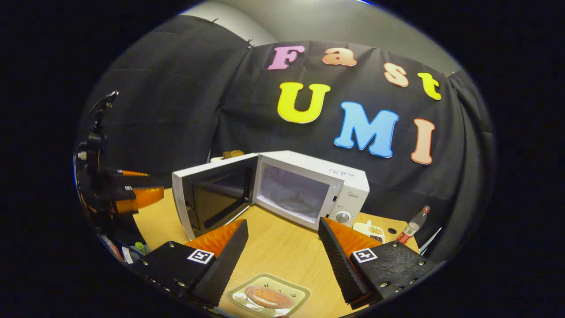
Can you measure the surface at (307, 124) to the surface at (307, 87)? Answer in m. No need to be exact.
0.29
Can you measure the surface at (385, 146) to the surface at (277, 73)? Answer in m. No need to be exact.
0.90
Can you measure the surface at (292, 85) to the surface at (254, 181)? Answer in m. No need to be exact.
0.74
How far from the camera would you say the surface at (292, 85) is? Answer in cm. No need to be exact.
81
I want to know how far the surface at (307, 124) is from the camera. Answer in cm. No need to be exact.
81
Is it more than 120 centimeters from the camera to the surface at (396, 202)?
no
